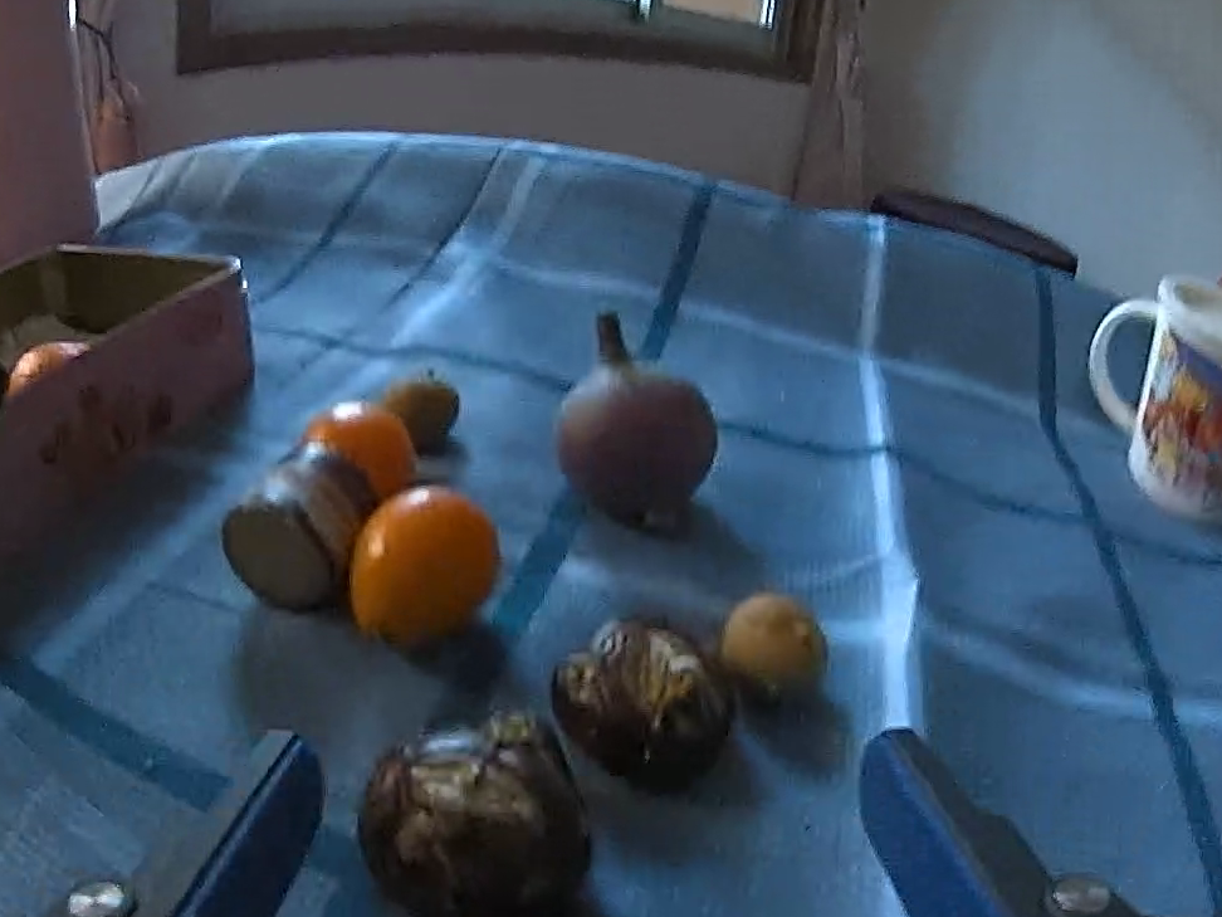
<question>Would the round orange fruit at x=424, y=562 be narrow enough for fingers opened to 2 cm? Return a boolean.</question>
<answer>False</answer>
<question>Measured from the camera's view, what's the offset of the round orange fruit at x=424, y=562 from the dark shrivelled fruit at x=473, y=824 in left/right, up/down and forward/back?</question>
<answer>1.8 cm to the left; 4.1 cm up; 5.3 cm forward</answer>
